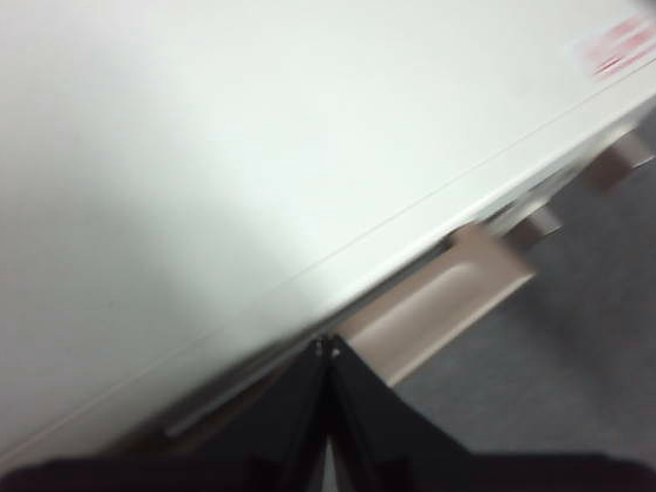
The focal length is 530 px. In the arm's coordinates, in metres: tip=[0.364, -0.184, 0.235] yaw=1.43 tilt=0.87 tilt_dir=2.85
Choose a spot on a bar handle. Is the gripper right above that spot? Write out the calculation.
Bar handle: pixel (443, 302)
Going straight down, the gripper lands at: (320, 391)
Error right in the picture ≈ 0.039 m
Error up in the picture ≈ 0.031 m
Picture right, in the arm's axes = (cos(yaw), sin(yaw)) = (cos(1.43), sin(1.43)) = (0.140, 0.990)
Picture up, in the arm's axes = (-sin(yaw), cos(yaw)) = (-0.990, 0.140)
Move = error right * picture right + error up * picture up = 0.039 * (0.140, 0.990) + 0.031 * (-0.990, 0.140) = (-0.025, 0.043) m
Target = tip + move = (0.364, -0.184) + (-0.025, 0.043) = (0.339, -0.141) m
Length of the move = sqrt((-0.025)^2 + 0.043^2) = 0.050 m
Lined up (within 0.02 m)? 0.050 >= 0.02, so no
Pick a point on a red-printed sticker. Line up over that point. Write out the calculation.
Red-printed sticker: pixel (630, 46)
Going straight down, the gripper lands at: (320, 391)
Error right in the picture ≈ 0.123 m
Error up in the picture ≈ 0.138 m
Picture right, in the arm's axes = (cos(yaw), sin(yaw)) = (cos(1.43), sin(1.43)) = (0.140, 0.990)
Picture up, in the arm's axes = (-sin(yaw), cos(yaw)) = (-0.990, 0.140)
Move = error right * picture right + error up * picture up = 0.123 * (0.140, 0.990) + 0.138 * (-0.990, 0.140) = (-0.119, 0.141) m
Target = tip + move = (0.364, -0.184) + (-0.119, 0.141) = (0.245, -0.043) m
Length of the move = sqrt((-0.119)^2 + 0.141^2) = 0.185 m
Lined up before moving (within 0.02 m)? 0.185 >= 0.02, so no
